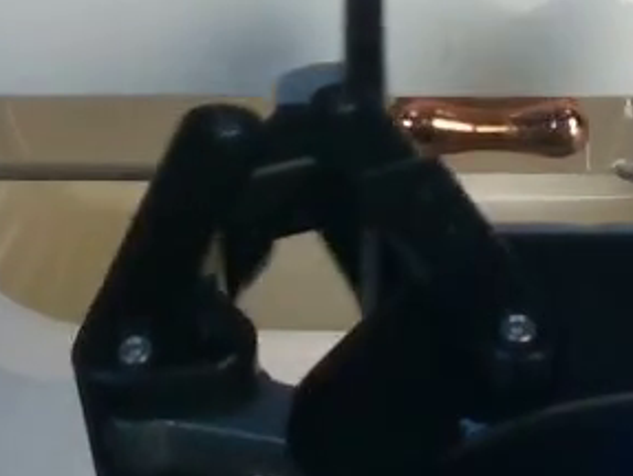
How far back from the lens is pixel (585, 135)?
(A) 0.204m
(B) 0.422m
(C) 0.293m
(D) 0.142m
C
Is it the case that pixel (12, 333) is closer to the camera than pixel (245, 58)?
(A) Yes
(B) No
B
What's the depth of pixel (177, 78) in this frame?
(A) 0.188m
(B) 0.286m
B
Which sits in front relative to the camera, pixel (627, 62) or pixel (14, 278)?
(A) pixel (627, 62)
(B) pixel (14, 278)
A
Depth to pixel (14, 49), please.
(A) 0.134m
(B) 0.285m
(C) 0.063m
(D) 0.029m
B
